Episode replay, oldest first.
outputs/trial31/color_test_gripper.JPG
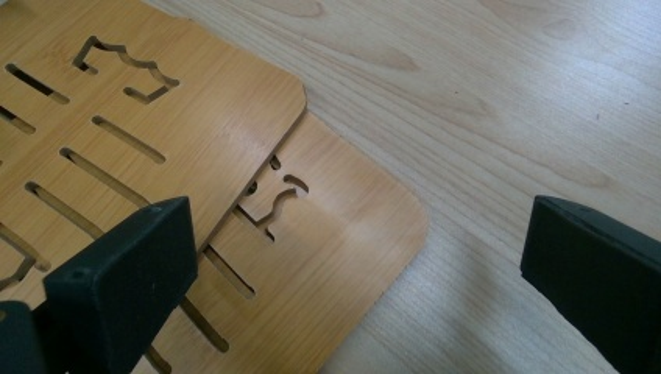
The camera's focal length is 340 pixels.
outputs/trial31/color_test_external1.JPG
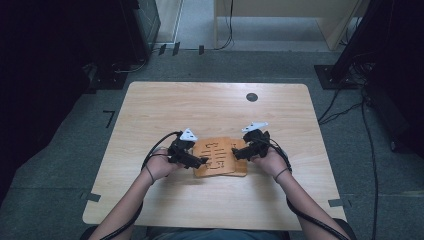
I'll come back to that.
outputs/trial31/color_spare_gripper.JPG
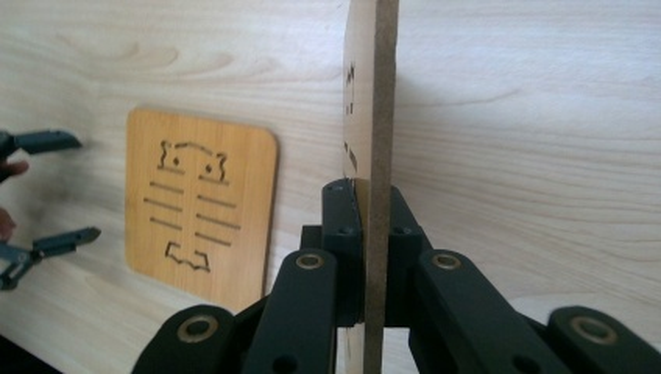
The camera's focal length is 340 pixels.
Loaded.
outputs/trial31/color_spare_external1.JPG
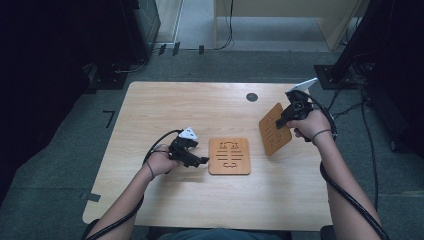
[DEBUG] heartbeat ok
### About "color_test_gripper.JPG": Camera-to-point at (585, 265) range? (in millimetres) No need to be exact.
roughly 67mm

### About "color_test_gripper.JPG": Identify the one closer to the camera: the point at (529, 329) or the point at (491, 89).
the point at (529, 329)

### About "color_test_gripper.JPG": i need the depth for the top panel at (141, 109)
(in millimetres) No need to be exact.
roughly 125mm

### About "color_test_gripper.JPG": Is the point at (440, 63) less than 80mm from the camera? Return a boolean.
false

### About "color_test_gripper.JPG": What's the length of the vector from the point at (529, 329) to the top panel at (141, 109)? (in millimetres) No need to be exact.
roughly 151mm

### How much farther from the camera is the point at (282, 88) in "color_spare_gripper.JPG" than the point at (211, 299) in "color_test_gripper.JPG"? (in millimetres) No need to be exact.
126mm

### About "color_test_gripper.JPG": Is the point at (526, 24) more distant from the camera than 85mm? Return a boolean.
true

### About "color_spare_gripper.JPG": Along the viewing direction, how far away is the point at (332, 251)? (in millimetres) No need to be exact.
roughly 78mm

